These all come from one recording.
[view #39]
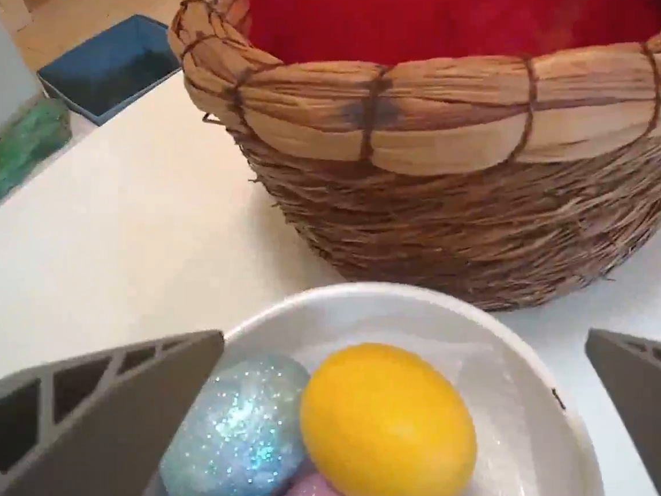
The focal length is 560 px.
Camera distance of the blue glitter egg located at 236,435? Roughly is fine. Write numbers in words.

fifteen centimetres

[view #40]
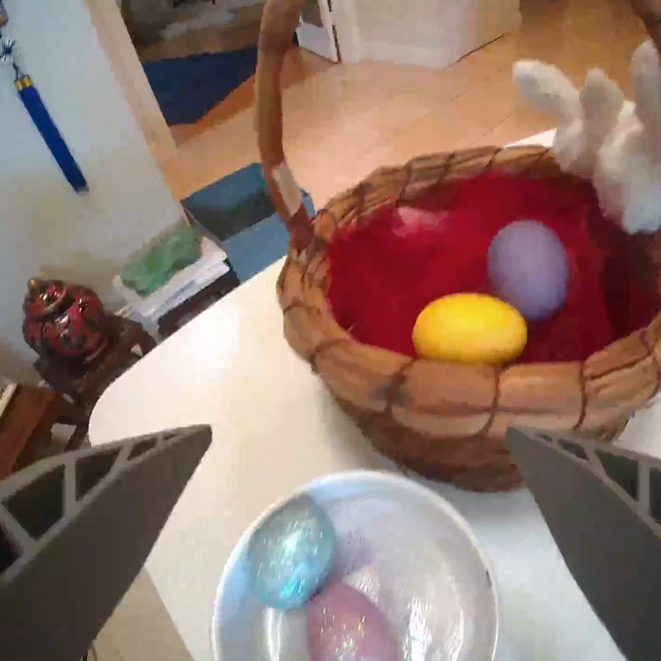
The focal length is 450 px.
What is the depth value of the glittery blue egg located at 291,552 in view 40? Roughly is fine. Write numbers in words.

twenty-one centimetres

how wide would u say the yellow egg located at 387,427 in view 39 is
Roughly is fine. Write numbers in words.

five centimetres

